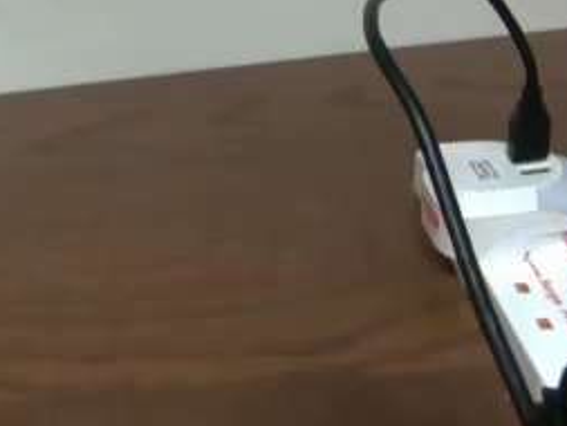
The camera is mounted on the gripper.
Along the camera's viewing axis, the spot at pixel (274,418) is 12.1 inches out.
The distance between the lens and the spot at pixel (236,223) is 16.6 inches.
Of the spot at pixel (543,14) and the spot at pixel (1,326), the one nearer the lens is the spot at pixel (1,326).
